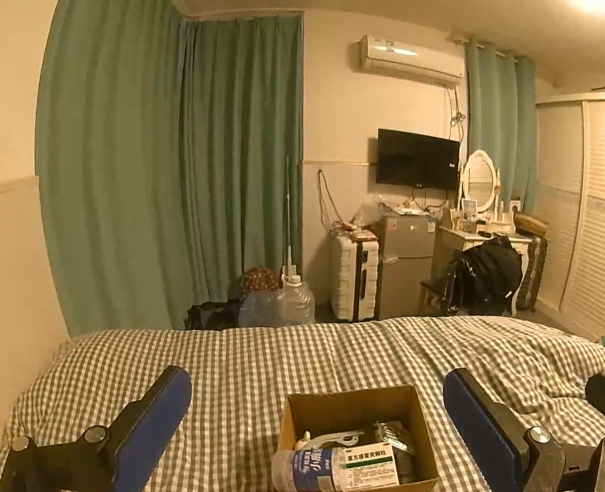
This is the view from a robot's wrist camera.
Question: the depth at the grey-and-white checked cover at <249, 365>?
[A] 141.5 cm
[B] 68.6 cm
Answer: B

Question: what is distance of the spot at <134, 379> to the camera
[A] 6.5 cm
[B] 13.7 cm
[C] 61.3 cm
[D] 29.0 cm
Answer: C

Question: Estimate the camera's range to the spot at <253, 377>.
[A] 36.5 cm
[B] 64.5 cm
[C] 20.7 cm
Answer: B

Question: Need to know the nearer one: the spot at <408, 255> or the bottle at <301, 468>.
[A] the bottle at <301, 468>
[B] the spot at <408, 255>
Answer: A

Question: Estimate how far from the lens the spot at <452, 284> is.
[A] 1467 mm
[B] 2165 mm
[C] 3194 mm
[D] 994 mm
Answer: A

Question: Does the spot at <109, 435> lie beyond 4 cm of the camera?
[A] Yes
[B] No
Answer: A

